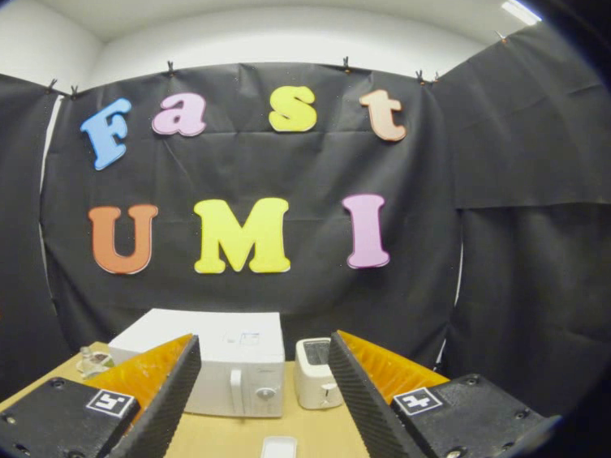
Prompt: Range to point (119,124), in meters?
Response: 0.820 m

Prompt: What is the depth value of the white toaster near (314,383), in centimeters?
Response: 51.4 cm

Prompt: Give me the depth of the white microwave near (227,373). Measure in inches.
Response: 17.3 in

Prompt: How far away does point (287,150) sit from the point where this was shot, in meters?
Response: 0.976 m

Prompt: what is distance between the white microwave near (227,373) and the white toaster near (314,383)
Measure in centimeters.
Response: 21.5 cm

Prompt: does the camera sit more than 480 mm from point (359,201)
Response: Yes

